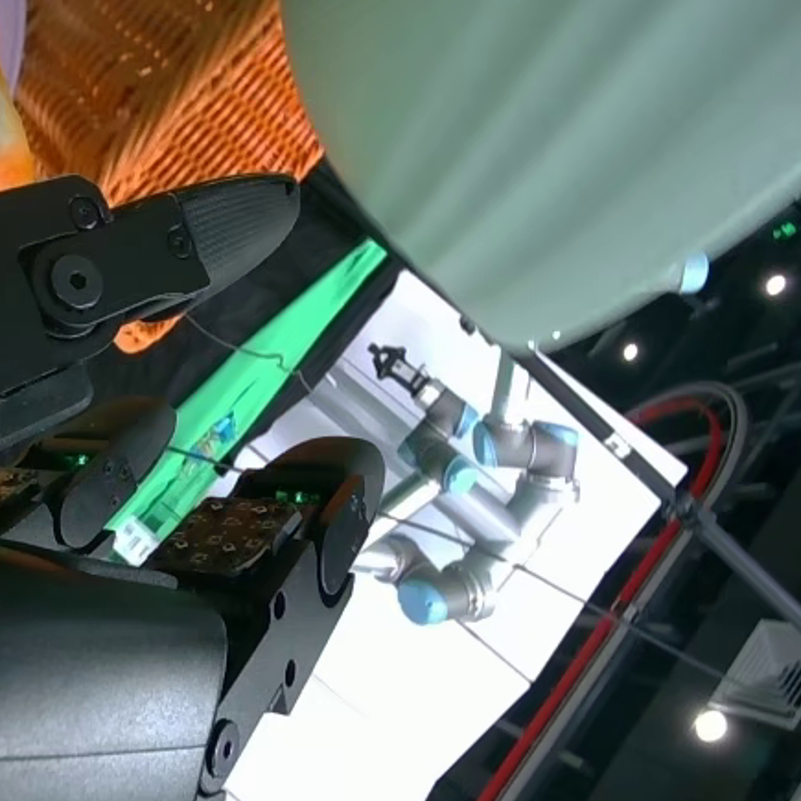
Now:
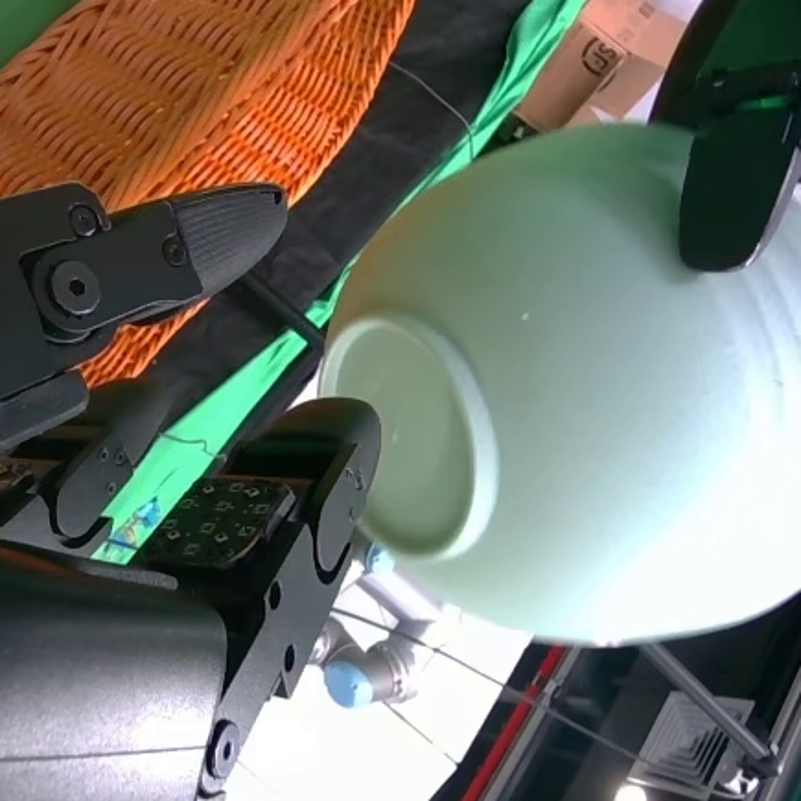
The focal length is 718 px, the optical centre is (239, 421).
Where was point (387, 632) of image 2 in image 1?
[463, 551]
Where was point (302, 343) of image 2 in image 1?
[382, 254]
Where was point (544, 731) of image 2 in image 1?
[622, 655]
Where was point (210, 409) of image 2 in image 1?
[286, 324]
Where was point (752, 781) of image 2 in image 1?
out of view
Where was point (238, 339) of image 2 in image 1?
[313, 251]
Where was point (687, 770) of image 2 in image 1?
[774, 698]
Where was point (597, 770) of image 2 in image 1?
[676, 695]
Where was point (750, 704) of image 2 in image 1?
out of view
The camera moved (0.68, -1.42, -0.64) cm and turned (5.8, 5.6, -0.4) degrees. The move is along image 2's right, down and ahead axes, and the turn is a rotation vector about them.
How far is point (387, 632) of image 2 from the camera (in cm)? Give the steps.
In image 1: (463, 551)
Lens distortion: small
Without the rotation = (463, 551) rotated by (-5.8, -5.6, 0.4) degrees = (391, 625)
Disparity in y = 625 − 632 = -7 px, too small to triangulate
Depth ≈ 142.0 cm
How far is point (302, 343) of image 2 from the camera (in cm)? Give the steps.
In image 1: (382, 254)
Lens distortion: small
Without the rotation = (382, 254) rotated by (-5.8, -5.6, 0.4) degrees = (309, 332)
Disparity in y = 332 − 343 = -11 px
Pixels from centre = 332 − 421 = -89 px
Depth = (focal length × move down − pixels from centre × move ahead) / disparity = (718 × (-1.42) − (-89) × (-0.64)) / (-11) = (-1019.56 − 56.96) / (-11) = -1076.52 / (-11) = 97.9 cm
